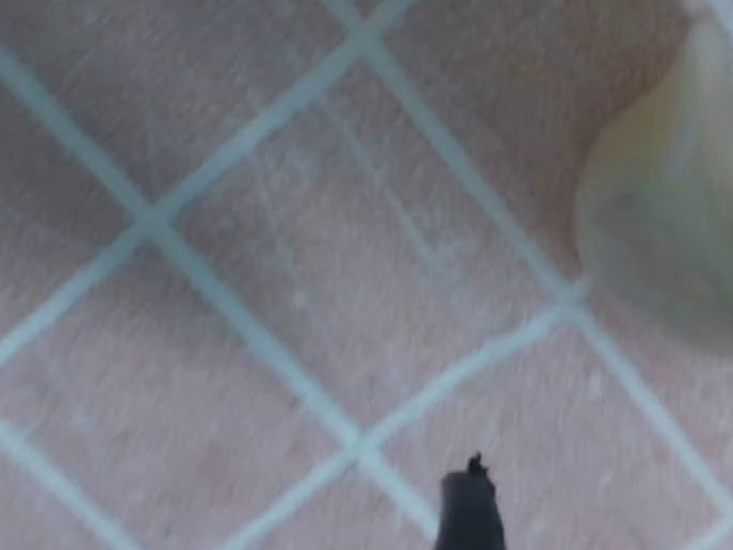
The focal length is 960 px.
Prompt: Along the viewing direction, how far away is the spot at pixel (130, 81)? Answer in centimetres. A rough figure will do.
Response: about 13 centimeters

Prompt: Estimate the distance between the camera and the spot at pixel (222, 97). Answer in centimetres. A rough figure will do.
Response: about 14 centimeters

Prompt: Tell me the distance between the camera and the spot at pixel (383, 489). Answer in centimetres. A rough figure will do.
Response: about 16 centimeters

